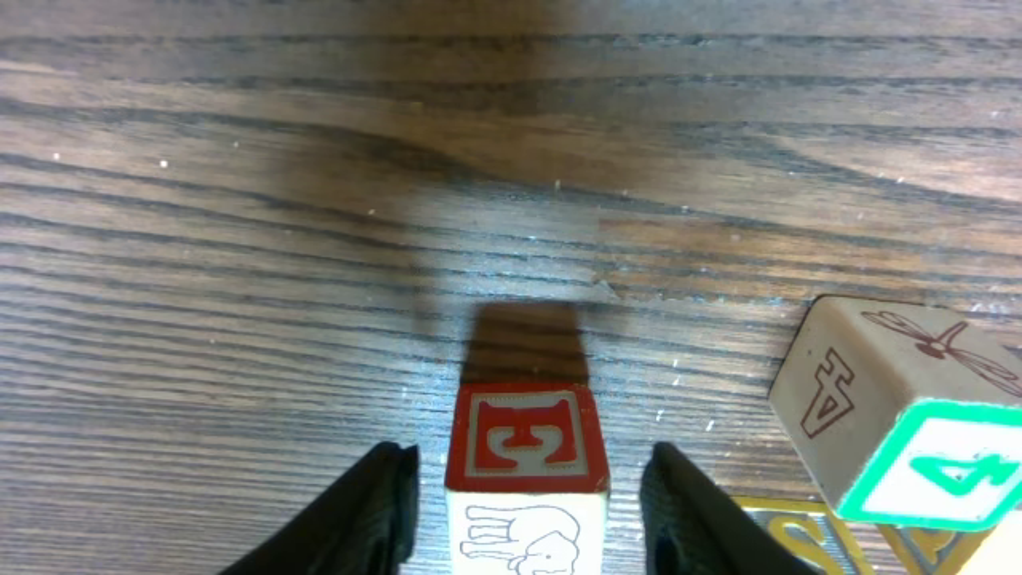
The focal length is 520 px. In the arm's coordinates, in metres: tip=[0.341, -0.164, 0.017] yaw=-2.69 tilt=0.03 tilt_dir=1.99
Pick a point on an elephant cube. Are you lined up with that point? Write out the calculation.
Elephant cube: pixel (527, 462)
Where the gripper would land: (508, 472)
Error right in the image ≈ 0.003 m
Error up in the image ≈ 0.002 m
Image right, in the arm's axes = (cos(yaw), sin(yaw)) = (cos(-2.69), sin(-2.69)) = (-0.900, -0.436)
Image up, in the arm's axes = (-sin(yaw), cos(yaw)) = (0.436, -0.900)
Move = error right × image right + error up × image up = 0.003 × (-0.900, -0.436) + 0.002 × (0.436, -0.900) = (-0.002, -0.003) m
Target = tip + move = (0.341, -0.164) + (-0.002, -0.003) = (0.339, -0.167) m
Distance to move = √((-0.002)² + (-0.003)²) = 0.004 m
Lined up (within 0.02 m)? 0.004 < 0.02, so yes
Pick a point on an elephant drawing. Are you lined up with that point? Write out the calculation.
Elephant drawing: pixel (527, 535)
Where the gripper would land: (508, 472)
Error right in the image ≈ 0.003 m
Error up in the image ≈ -0.007 m
Image right, in the arm's axes = (cos(yaw), sin(yaw)) = (cos(-2.69), sin(-2.69)) = (-0.900, -0.436)
Image up, in the arm's axes = (-sin(yaw), cos(yaw)) = (0.436, -0.900)
Move = error right × image right + error up × image up = 0.003 × (-0.900, -0.436) + (-0.007) × (0.436, -0.900) = (-0.006, 0.005) m
Target = tip + move = (0.341, -0.164) + (-0.006, 0.005) = (0.335, -0.159) m
Distance to move = √((-0.006)² + 0.005²) = 0.008 m
Lined up (within 0.02 m)? 0.008 < 0.02, so yes
